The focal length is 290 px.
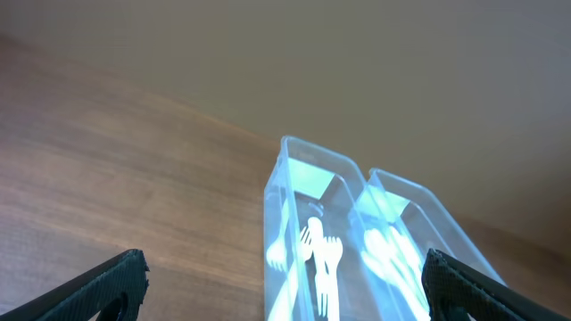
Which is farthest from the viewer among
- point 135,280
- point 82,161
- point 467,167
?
point 467,167

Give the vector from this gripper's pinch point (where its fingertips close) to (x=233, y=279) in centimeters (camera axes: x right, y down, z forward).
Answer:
(-5.8, 9.6, 22.1)

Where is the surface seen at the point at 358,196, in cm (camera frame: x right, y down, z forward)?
(11.2, 5.5, 45.7)

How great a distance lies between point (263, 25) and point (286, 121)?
0.198 metres

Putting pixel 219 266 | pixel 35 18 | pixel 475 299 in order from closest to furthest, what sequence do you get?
pixel 475 299 < pixel 219 266 < pixel 35 18

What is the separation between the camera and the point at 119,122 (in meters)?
0.461

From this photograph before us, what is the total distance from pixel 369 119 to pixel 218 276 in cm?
46.4

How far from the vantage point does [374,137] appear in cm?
65.5

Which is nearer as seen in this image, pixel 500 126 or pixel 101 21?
pixel 101 21

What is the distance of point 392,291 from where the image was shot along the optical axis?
405mm

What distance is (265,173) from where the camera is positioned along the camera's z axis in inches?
20.67

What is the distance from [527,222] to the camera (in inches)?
31.20

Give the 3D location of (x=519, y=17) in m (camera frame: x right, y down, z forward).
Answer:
(0.423, -0.262, 0.521)

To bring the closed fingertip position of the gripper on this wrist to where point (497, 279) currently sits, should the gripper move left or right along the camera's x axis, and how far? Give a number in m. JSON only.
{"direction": "right", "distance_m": 0.268}

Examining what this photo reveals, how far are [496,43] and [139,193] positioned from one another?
2.194 ft

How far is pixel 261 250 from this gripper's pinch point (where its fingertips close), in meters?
0.286

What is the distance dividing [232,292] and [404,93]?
509 mm

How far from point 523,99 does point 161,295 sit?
754mm

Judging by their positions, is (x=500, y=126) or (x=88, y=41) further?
(x=500, y=126)

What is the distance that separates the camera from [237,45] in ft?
1.823

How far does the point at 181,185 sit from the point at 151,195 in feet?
0.160

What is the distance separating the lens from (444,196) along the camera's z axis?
744 millimetres

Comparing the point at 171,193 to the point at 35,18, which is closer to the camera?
the point at 171,193

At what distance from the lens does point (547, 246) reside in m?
0.842

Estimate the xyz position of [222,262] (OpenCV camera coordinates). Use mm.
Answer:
(-73, 114, 327)

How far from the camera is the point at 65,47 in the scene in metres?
0.552

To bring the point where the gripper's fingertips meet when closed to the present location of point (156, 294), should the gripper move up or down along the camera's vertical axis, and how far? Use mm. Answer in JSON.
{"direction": "down", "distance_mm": 90}
